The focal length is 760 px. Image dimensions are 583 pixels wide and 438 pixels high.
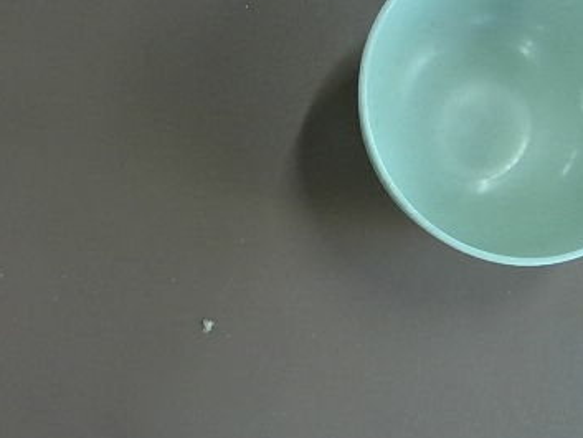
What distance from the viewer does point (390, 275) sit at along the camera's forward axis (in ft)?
1.158

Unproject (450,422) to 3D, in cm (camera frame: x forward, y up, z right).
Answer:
(35.2, -9.3, 7.2)

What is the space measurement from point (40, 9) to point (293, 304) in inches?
6.93

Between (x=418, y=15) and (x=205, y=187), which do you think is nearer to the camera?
(x=418, y=15)

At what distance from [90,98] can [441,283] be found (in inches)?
7.15

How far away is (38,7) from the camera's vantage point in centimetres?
34.2

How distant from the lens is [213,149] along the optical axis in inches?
13.67

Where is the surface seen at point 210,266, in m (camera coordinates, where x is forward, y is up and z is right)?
(0.344, -0.021, -0.036)

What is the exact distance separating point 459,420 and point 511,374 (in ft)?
0.106

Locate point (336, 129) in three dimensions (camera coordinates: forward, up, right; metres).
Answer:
(0.354, 0.042, 0.021)

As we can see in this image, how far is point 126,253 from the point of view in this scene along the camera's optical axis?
0.340 metres

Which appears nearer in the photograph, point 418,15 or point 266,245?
point 418,15

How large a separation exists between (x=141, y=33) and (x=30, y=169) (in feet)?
0.259

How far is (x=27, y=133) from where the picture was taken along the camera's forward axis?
33.9 cm

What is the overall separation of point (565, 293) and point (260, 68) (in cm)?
17.8

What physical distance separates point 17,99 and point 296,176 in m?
0.130

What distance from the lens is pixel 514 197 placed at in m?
0.343

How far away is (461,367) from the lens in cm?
35.4

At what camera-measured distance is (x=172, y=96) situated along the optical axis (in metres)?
0.347

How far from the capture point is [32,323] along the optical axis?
33.4cm

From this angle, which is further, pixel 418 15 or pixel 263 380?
pixel 263 380
